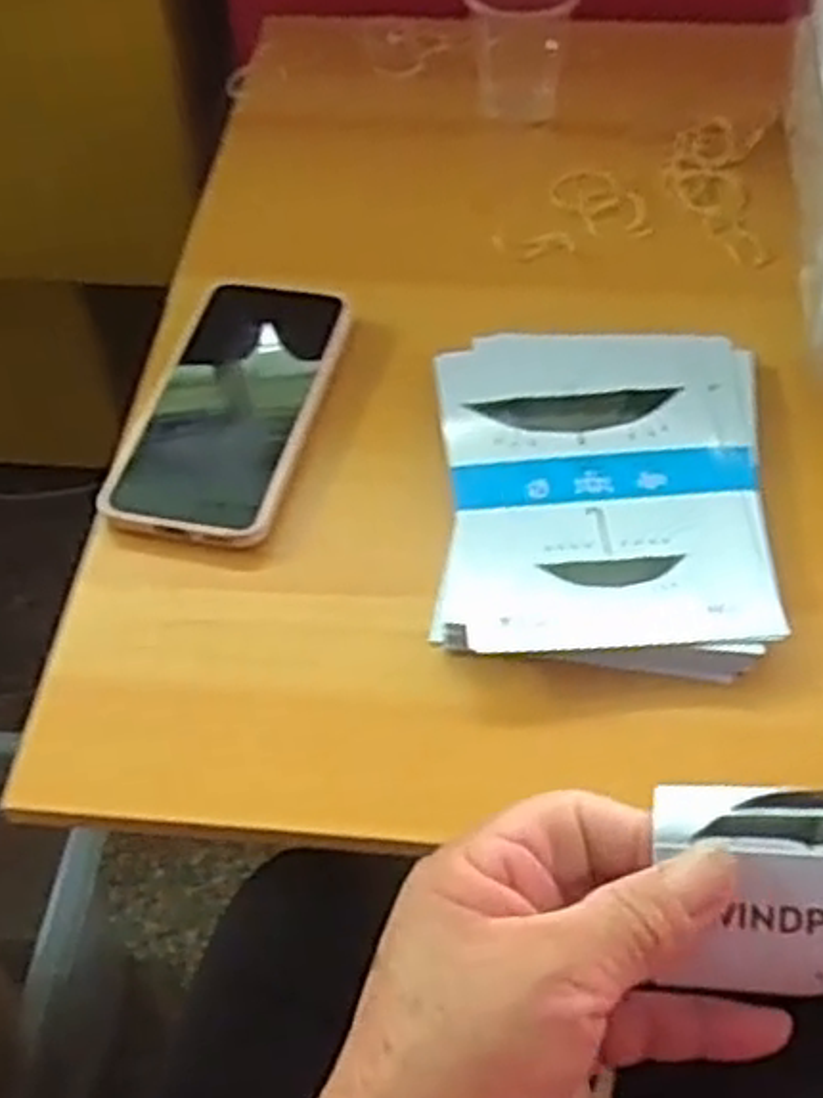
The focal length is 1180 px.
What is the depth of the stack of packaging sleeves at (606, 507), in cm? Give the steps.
Edge pixels: (430, 620), (787, 620)
Real span across the view ≈ 15.3 cm
Span in pixels = 787 - 430 = 357 px
Distance from the camera = focal length * real span / span in pixels = 1180 * 15.3 / 357 = 50.6 cm
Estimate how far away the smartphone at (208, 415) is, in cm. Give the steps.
Edge pixels: (275, 286), (175, 535)
Real span across the view ≈ 12.5 cm
Span in pixels = sqrt((275 - 175)^2 + (535 - 286)^2) = 268 px
Distance from the camera = focal length * real span / span in pixels = 1180 * 12.5 / 268 = 55.0 cm
